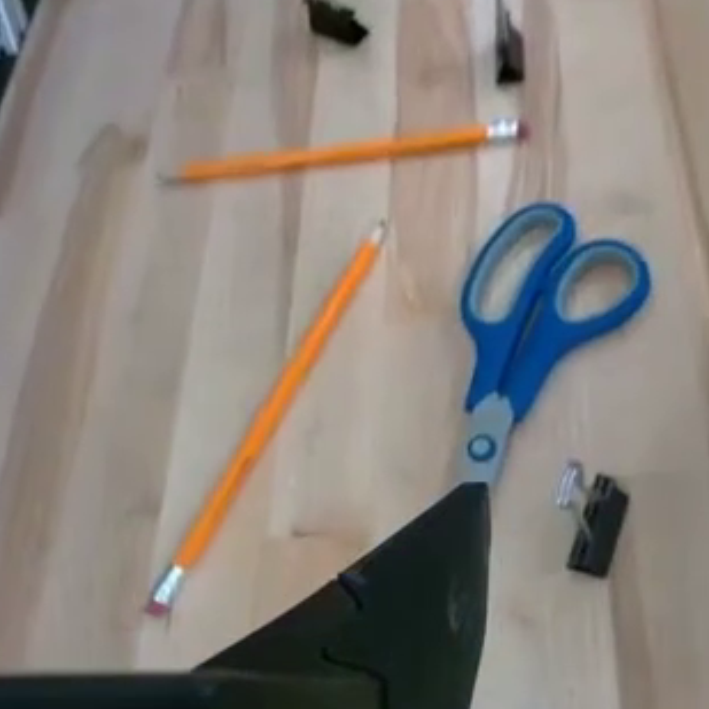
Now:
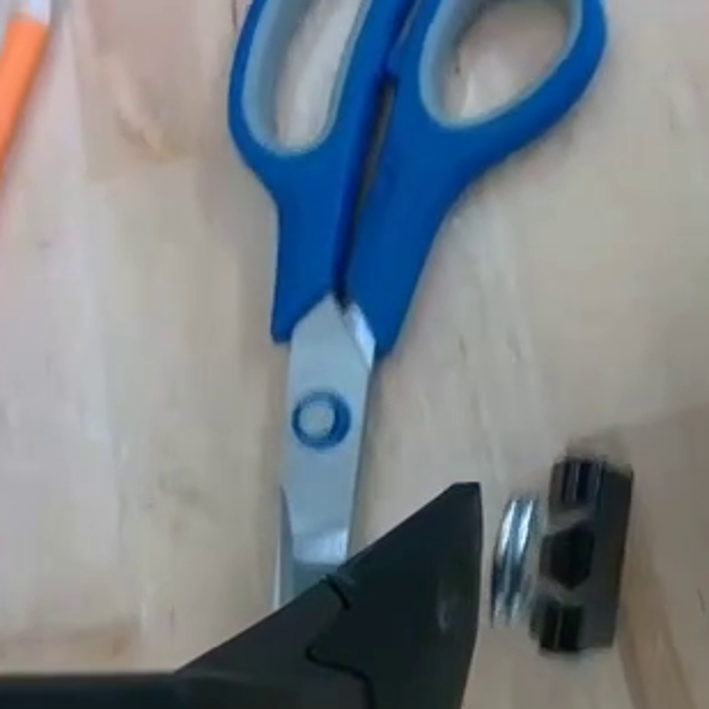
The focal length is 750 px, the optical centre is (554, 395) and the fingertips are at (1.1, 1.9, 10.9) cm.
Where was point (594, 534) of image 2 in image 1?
[602, 510]
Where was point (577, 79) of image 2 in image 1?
[632, 307]
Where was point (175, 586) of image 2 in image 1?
[393, 518]
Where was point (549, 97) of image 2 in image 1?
[617, 314]
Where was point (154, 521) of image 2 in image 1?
[388, 487]
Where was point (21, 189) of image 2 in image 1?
[351, 321]
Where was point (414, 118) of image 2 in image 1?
[550, 314]
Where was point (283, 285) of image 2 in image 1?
[473, 384]
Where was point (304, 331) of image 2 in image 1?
[480, 407]
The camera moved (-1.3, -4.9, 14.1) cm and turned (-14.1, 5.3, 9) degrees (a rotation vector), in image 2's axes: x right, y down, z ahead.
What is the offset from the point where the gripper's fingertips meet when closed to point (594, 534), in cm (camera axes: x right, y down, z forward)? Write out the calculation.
Match in image 1: (602, 510)
Lens distortion: small
With the camera's turn undone = (602, 510) rotated by (14.1, -5.3, -9) degrees = (535, 322)
Shift in y = 322 - 534 = -212 px
Pixels from centre = 322 - 395 = -73 px
Depth = (focal length * move down - pixels from centre * move ahead) / shift = (750 * (-4.9) - (-73) * 14.1) / (-212) = (-3675 - (-1029.3)) / (-212) = -2645.7 / (-212) = 12.5 cm
Right of the camera = (x - centre x) * depth / focal length = (594 - 554) * 12.5 / 750 = 0.7 cm
Down from the camera = (y - centre y) * depth / focal length = (534 - 395) * 12.5 / 750 = 2.3 cm
From the fingertips = (right, down, depth) - fingertips = (0.7, 2.3, 12.5) - (1.1, 1.9, 10.9) = (-0.4, 0.4, 1.6) cm
Would the fingertips close on that exact spot? maybe
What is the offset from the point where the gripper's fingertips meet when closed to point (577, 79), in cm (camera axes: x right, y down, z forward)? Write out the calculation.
Match in image 1: (632, 307)
Lens distortion: small
With the camera's turn undone = (632, 307) rotated by (14.1, -5.3, -9) degrees = (534, 105)
Shift in x = 534 - 577 = -43 px
Pixels from centre = 534 - 554 = -20 px
Depth = (focal length * move right - pixels from centre * move ahead) / shift = (750 * (-1.3) - (-20) * 14.1) / (-43) = (-975 - (-282)) / (-43) = -693 / (-43) = 16.1 cm
Right of the camera = (x - centre x) * depth / focal length = (577 - 554) * 16.1 / 750 = 0.5 cm
Down from the camera = (y - centre y) * depth / focal length = (79 - 395) * 16.1 / 750 = -6.8 cm
From the fingertips = (right, down, depth) - fingertips = (0.5, -6.8, 16.1) - (1.1, 1.9, 10.9) = (-0.6, -8.7, 5.2) cm
Would the fingertips close on that exact spot? no
